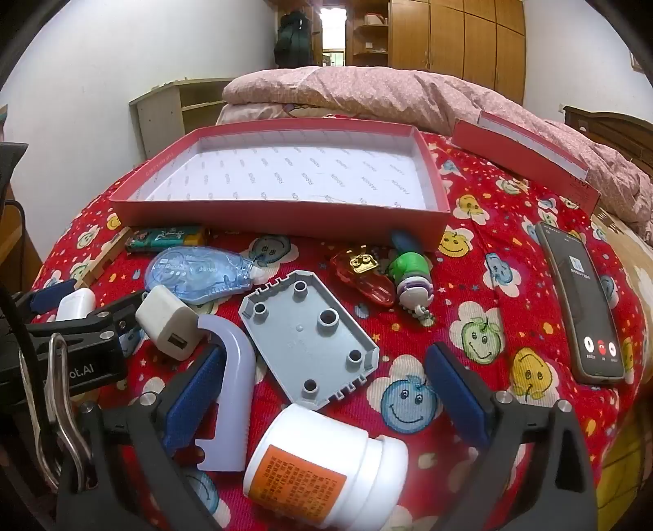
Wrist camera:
### the box lid at (527, 159) or the white pill bottle at (323, 464) nearer to camera
A. the white pill bottle
B. the box lid
A. the white pill bottle

### As seen in the photo, which lies farther from the camera: the empty red box at (286, 215) or the grey plastic plate at (310, 327)?
A. the grey plastic plate
B. the empty red box
B. the empty red box

### What's the camera depth reading for the red car toy at (363, 276)?
A. 5.1 inches
B. 9.3 inches
A. 5.1 inches

### Tell me the distance between the camera and point (320, 466).
A. 3.6 inches
B. 0.7 inches
C. 1.2 inches
D. 2.1 inches
D. 2.1 inches

### Relative to point (318, 369), how far back does point (160, 135) sit?
A. 37.0 inches
B. 81.1 inches
C. 16.9 inches
A. 37.0 inches

### Does point (474, 254) or point (469, 345) sit farther from the camera?
A. point (469, 345)
B. point (474, 254)
B. point (474, 254)

### What distance separates point (290, 401) from the camera?
A. 0.8 inches
B. 3.8 inches
C. 1.7 inches
B. 3.8 inches

### Camera distance of point (354, 273)?
A. 10.3 inches
B. 5.0 inches
C. 20.9 inches
B. 5.0 inches

